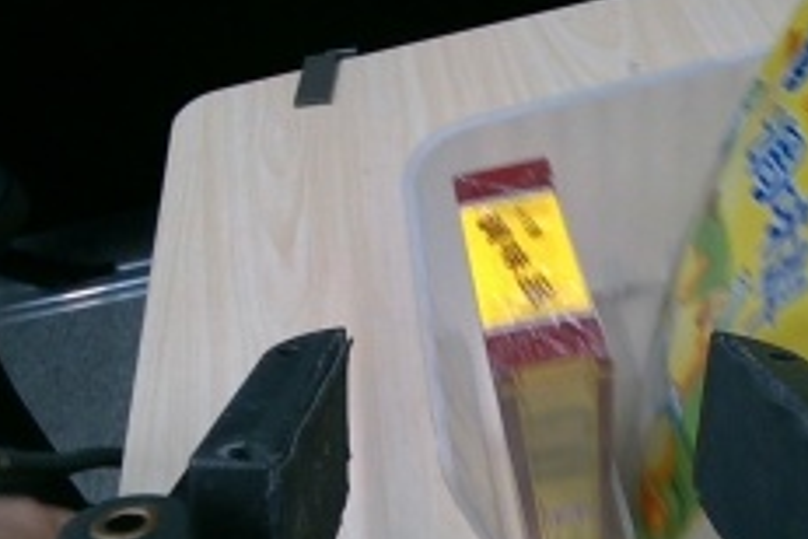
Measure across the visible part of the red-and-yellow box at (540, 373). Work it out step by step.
True span ≈ 2.2 cm
Endpoints: (495, 384), (608, 359)
Apparent span = √((608 - 495)² + (384 - 359)²) = 116 px
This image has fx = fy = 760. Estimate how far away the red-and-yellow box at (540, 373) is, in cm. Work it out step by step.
Distance from the camera = focal length · true span / apparent span = 760 · 2.2 / 116 = 14.4 cm
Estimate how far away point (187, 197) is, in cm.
39.4
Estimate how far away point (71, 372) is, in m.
1.229
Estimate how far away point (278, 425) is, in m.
0.078
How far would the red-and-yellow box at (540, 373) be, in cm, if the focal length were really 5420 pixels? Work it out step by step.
Distance from the camera = focal length · true span / apparent span = 5420 · 2.2 / 116 = 102.8 cm
